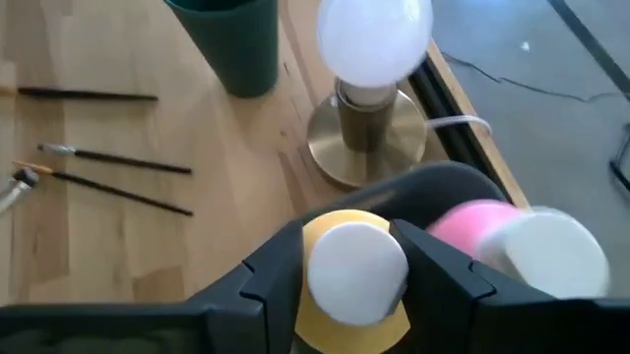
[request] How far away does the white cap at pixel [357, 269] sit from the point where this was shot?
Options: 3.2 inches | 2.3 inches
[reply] 3.2 inches
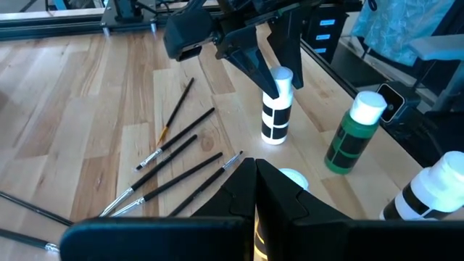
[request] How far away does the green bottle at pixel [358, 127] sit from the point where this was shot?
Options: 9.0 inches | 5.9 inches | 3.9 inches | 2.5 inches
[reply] 9.0 inches
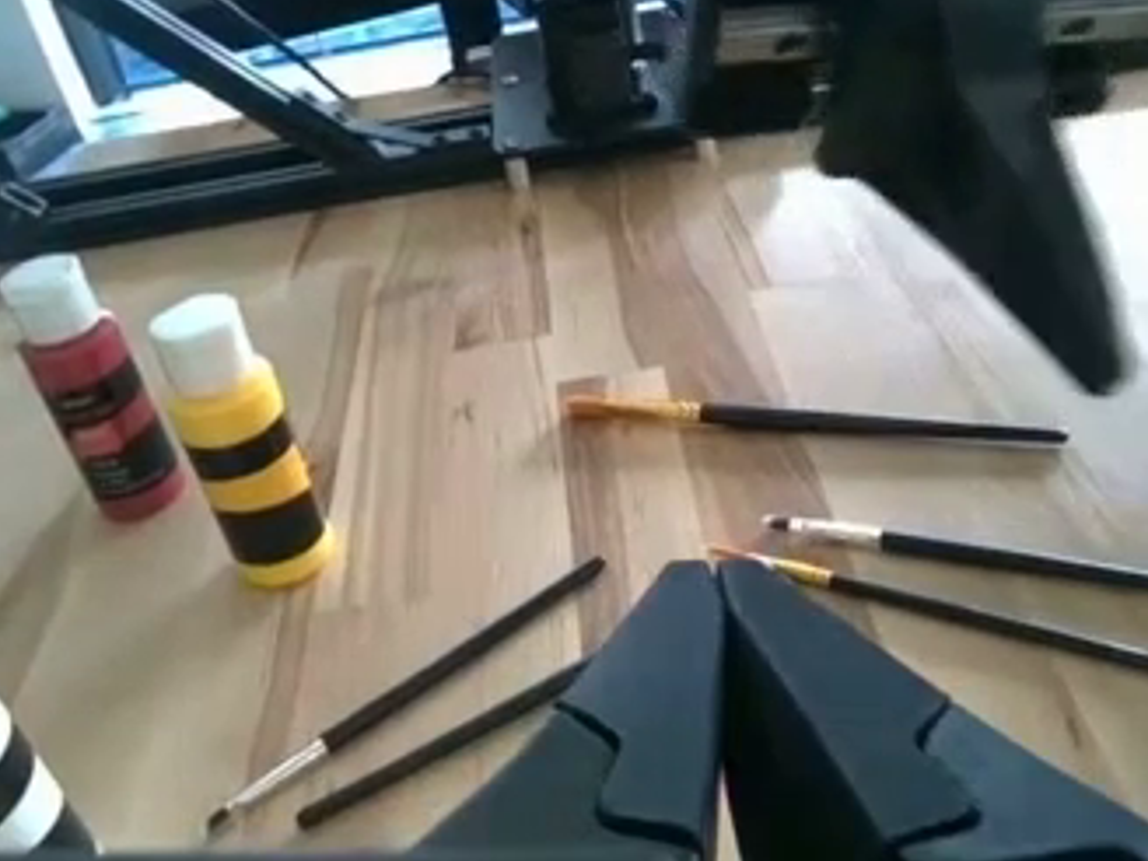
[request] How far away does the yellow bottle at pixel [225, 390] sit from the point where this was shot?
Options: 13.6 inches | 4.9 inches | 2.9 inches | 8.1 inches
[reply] 13.6 inches
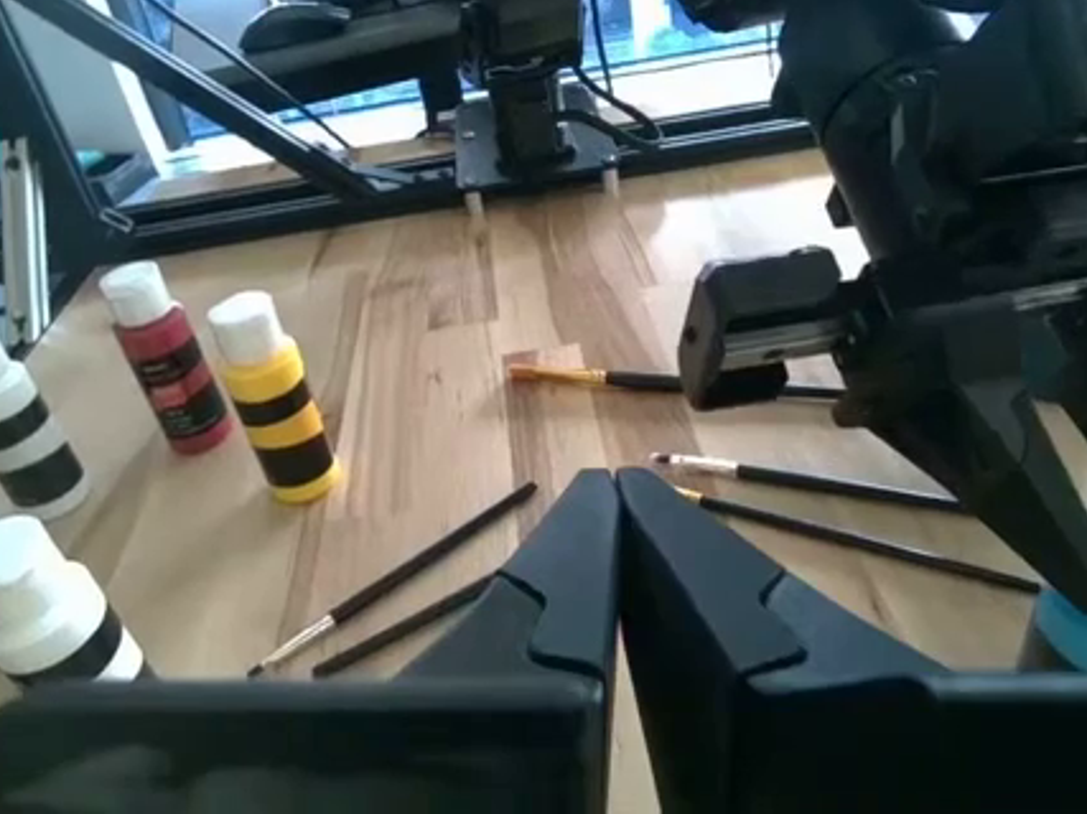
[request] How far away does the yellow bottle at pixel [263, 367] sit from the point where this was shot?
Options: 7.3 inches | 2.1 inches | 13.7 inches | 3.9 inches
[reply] 13.7 inches
